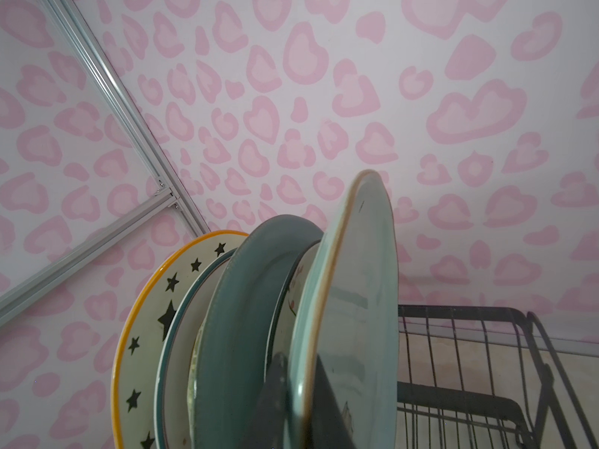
> Camera-to-pixel (200, 270) range (centimeters)?
22.3
> How much further from the camera does pixel (421, 196) appear to be than pixel (322, 25) (centimeters)?
6.4
> Tell me the distance between the camera and pixel (555, 199). Measure in centimeters.
33.4
> What is the true 3D distance from pixel (200, 270) to pixel (476, 44) (centimeters)?
37.8
> Now find how far pixel (421, 196) is from pixel (373, 91). Measure in centimeters.
16.8
> Depth check: is pixel (107, 86) in front of pixel (476, 44) from the camera's point of view?
Nope.
> Quick sanity check: pixel (373, 91) more than 50 centimeters out from the camera?
Nope.
